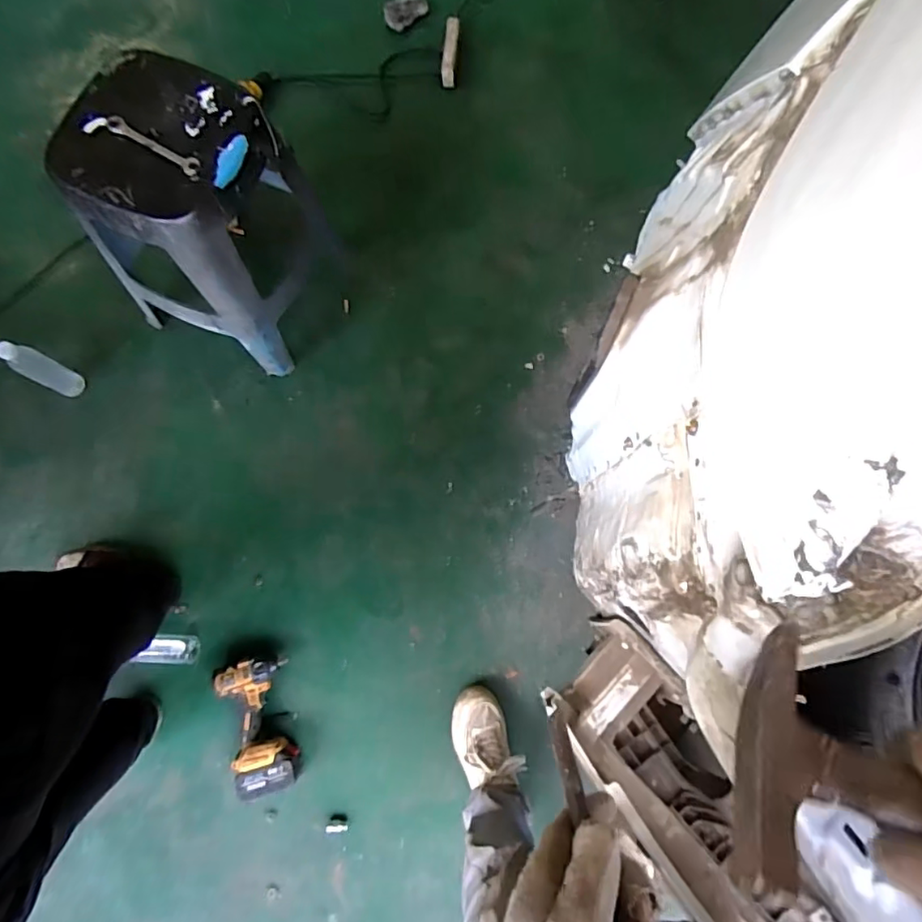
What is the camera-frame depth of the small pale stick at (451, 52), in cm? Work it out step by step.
Edge pixels: (453, 16), (446, 89)
Real span across the view ~ 19.3 cm
Span in pixels = sqrt((453 - 446)**2 + (89 - 16)**2) = 73 px
Focal length ~ 560 px
Distance from the camera = focal length * real span / span in pixels = 560 * 19.3 / 73 = 148.1 cm
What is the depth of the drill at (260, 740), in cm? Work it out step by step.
Edge pixels: (246, 659), (268, 794)
Real span across the view ~ 26.6 cm
Span in pixels = sqrt((268 - 246)**2 + (794 - 659)**2) = 137 px
Distance from the camera = focal length * real span / span in pixels = 560 * 26.6 / 137 = 108.7 cm
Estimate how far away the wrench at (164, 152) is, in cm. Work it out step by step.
Edge pixels: (108, 119), (198, 172)
Real span across the view ~ 16.4 cm
Span in pixels = sqrt((198 - 108)**2 + (172 - 119)**2) = 104 px
Distance from the camera = focal length * real span / span in pixels = 560 * 16.4 / 104 = 88.3 cm
